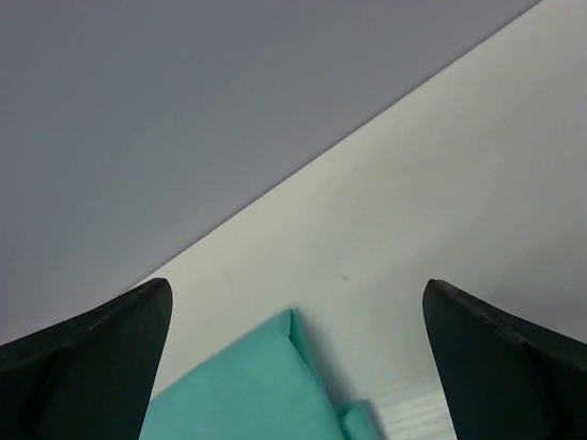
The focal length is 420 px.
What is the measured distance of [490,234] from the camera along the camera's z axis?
232mm

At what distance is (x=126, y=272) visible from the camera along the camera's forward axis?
379 mm

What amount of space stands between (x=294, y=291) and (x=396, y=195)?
0.096 meters

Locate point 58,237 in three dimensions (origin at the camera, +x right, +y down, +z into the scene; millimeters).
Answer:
(-167, 13, 298)

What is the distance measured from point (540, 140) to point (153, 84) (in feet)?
0.682

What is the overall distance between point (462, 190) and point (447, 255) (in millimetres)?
40

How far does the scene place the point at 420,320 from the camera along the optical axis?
0.794 feet

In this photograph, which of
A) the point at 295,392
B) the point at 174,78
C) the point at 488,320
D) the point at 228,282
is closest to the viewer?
the point at 488,320

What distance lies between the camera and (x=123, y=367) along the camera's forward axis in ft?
0.363

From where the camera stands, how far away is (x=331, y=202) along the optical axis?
296mm

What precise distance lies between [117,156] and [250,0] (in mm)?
119

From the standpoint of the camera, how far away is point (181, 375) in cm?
33.8

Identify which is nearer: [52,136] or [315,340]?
[52,136]

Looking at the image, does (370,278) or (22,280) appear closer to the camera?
(370,278)

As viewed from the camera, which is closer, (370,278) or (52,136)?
(52,136)

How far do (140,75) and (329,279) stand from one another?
166 millimetres

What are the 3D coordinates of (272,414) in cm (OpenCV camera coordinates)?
(-1.4, 12.9, 27.5)

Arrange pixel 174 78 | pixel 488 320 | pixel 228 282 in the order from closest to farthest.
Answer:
1. pixel 488 320
2. pixel 174 78
3. pixel 228 282

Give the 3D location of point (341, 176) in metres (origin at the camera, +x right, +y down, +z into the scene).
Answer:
(0.034, -0.030, 0.296)

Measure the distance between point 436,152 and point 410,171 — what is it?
20mm

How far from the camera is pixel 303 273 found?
0.968 ft

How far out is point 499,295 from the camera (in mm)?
222

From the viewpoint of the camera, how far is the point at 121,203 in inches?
11.36
